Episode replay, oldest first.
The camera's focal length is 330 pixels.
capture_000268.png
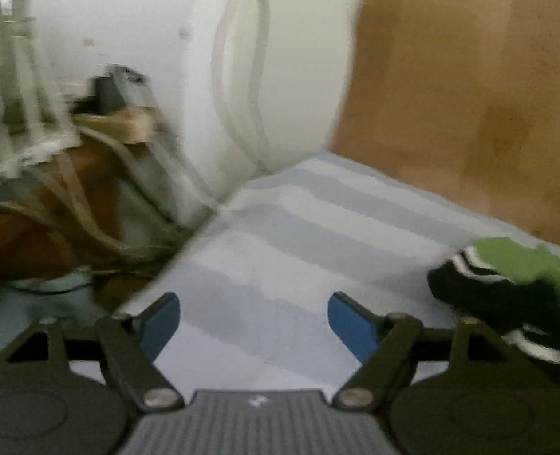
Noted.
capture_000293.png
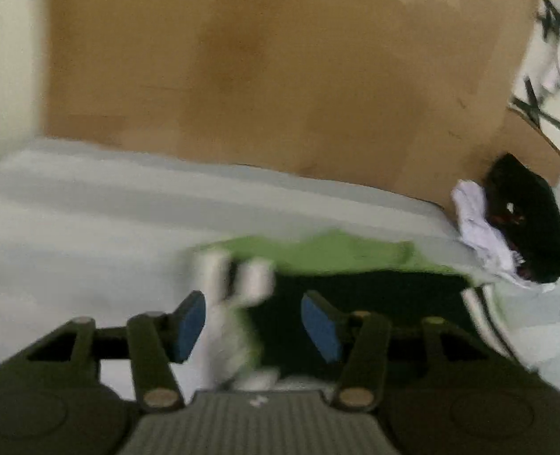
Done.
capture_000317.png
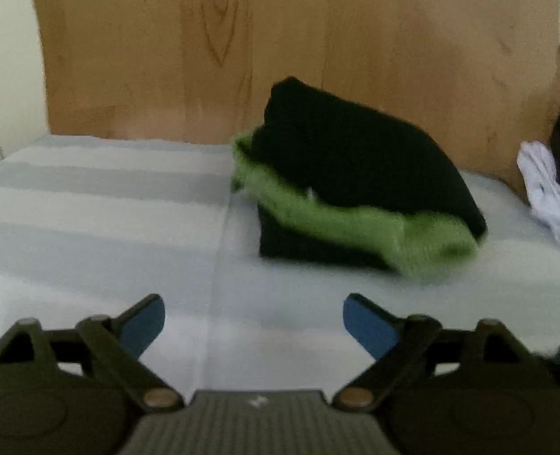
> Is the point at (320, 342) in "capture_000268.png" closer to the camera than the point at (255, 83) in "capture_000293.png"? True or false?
true
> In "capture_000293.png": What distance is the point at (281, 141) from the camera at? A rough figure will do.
48 centimetres
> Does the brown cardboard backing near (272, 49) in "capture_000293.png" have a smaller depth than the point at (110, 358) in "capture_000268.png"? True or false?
false
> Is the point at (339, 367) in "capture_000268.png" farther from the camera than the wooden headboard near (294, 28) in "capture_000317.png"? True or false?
false
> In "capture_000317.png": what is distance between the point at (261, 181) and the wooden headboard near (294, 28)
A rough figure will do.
25 centimetres
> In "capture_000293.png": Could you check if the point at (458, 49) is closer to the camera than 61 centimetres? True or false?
true
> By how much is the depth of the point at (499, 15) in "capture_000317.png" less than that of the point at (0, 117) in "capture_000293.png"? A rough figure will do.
6 centimetres
